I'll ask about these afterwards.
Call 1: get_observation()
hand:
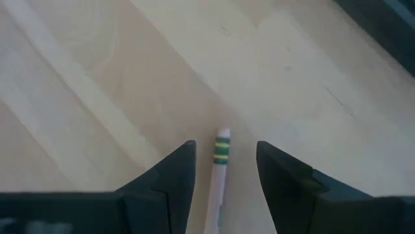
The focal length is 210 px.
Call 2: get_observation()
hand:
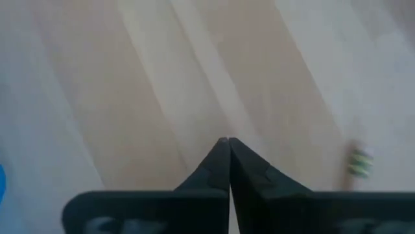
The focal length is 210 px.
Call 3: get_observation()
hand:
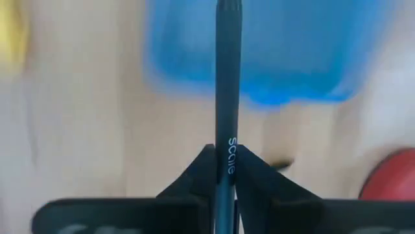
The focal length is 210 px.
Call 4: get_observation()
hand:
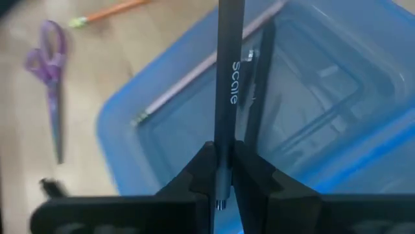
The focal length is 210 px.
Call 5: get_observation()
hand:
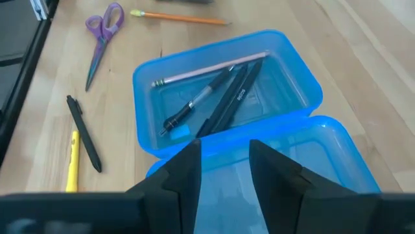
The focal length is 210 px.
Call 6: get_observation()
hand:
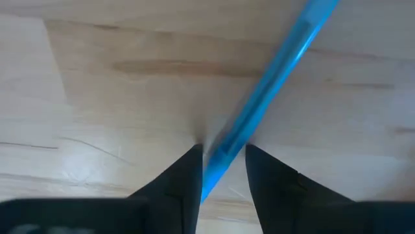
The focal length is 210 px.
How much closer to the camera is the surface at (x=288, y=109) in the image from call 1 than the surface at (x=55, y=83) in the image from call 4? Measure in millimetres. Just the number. 143
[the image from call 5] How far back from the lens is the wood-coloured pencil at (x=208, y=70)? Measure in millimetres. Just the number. 319
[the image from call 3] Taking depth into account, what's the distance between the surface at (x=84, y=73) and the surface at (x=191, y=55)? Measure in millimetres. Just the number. 92
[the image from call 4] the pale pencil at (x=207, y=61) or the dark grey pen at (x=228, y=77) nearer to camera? dark grey pen
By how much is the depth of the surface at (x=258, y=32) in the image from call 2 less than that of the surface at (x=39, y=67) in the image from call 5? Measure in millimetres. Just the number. 240
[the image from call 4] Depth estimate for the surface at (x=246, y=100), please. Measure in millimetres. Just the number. 177
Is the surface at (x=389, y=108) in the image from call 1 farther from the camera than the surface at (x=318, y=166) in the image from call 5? No.
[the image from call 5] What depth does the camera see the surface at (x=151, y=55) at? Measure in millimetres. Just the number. 359
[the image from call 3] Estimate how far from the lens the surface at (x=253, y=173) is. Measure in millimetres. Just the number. 74
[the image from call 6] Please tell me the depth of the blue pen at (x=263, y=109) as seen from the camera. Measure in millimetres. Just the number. 90
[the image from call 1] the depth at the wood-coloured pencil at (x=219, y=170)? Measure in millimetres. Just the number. 120
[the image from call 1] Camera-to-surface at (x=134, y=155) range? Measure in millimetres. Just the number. 124
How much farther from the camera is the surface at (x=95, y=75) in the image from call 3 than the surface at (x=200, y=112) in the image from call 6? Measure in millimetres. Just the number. 84
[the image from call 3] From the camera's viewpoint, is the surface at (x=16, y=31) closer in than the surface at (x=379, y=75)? Yes.
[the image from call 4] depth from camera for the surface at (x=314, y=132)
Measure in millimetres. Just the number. 154
